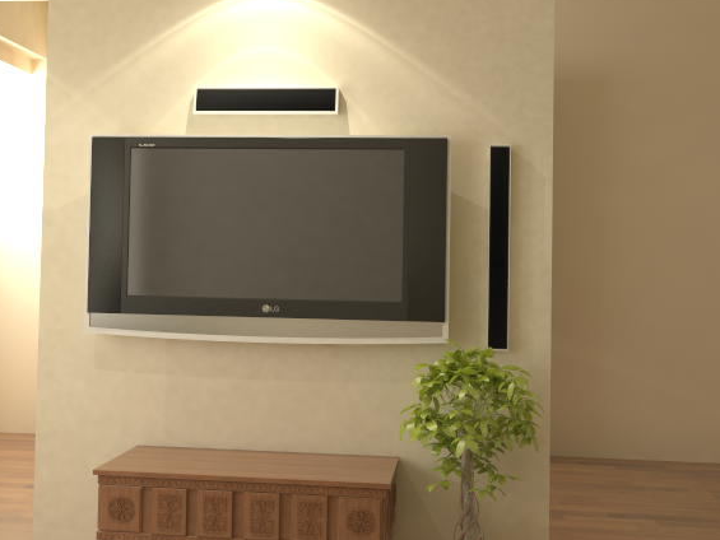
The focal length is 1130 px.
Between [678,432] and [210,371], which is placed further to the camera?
[678,432]

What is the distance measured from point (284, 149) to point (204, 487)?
1.26 m

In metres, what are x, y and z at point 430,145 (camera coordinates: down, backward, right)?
(-0.46, -4.14, 0.26)

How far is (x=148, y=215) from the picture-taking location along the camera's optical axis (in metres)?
4.24

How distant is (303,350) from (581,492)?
2578 mm

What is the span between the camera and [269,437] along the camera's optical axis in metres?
4.31

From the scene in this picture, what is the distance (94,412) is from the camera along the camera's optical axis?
4377 mm

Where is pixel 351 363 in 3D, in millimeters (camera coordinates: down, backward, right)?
(352, -4286, -35)

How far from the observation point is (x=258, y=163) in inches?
165

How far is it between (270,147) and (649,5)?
407cm

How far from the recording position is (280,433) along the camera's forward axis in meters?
4.31

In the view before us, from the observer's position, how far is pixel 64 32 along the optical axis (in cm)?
439

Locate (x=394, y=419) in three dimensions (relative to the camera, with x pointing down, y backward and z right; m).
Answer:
(0.56, -4.27, 0.13)

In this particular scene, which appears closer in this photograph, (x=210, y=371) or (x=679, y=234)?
(x=210, y=371)

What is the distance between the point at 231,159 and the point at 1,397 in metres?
4.28

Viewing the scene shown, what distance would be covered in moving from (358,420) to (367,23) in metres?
1.51

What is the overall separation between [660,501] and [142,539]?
10.7 ft

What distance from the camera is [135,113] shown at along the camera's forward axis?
4359 mm

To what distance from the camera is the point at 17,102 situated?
7748 millimetres

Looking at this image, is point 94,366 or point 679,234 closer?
point 94,366

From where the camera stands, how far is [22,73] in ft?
25.2
